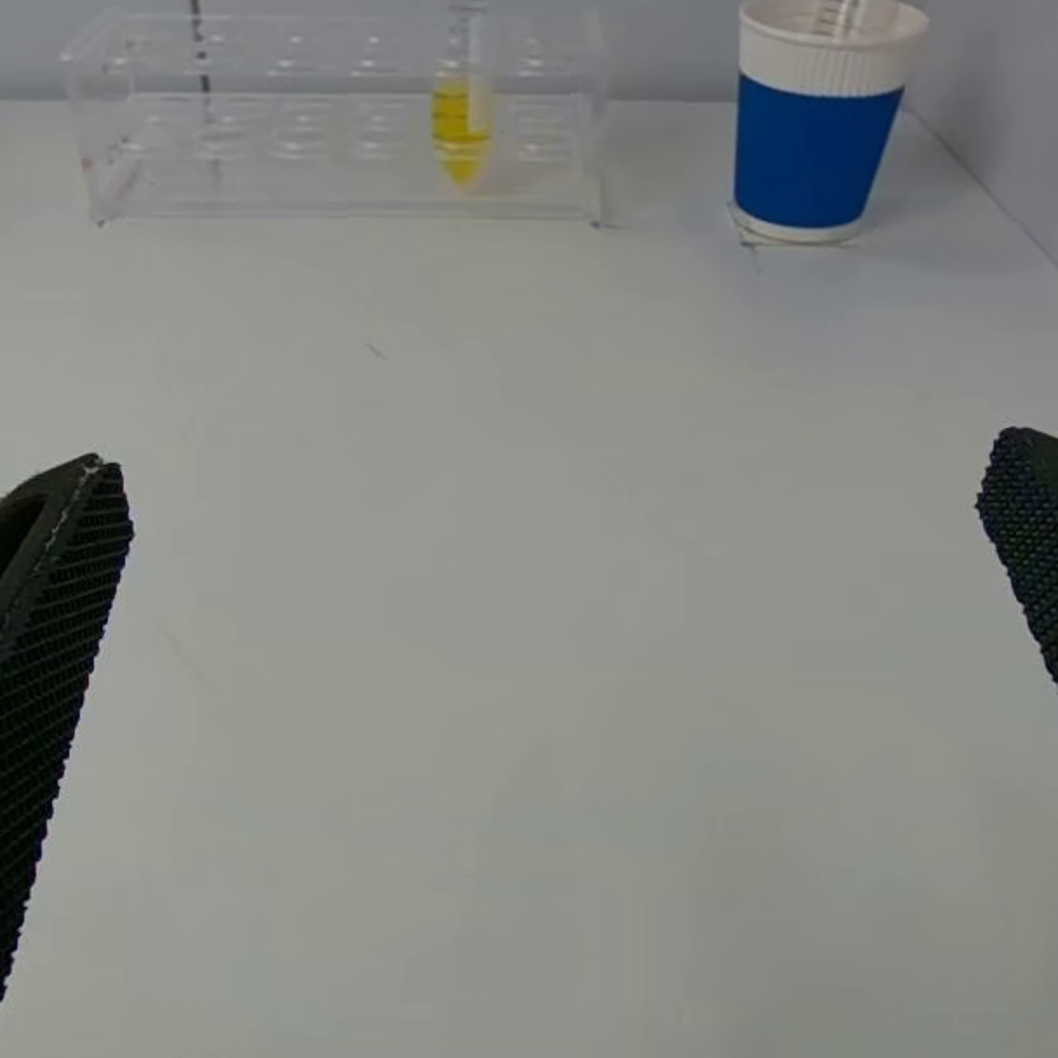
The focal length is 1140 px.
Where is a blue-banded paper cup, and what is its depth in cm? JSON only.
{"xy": [818, 84], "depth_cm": 45.4}
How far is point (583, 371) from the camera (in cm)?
42.0
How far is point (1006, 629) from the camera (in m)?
0.313
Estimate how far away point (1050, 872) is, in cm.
25.2
